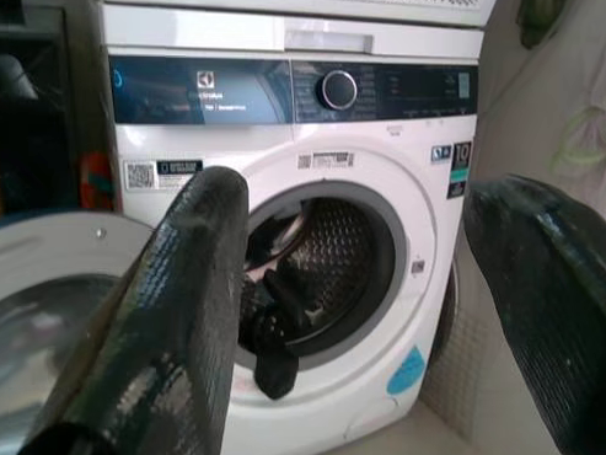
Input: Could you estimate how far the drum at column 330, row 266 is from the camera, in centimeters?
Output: 88.9
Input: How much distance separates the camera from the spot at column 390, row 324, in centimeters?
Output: 89.7
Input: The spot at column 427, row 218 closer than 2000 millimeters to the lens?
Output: Yes
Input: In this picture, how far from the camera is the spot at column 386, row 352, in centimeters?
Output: 92.0
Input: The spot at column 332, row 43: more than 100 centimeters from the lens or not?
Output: No
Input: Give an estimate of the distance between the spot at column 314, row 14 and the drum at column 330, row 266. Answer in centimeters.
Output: 43.7
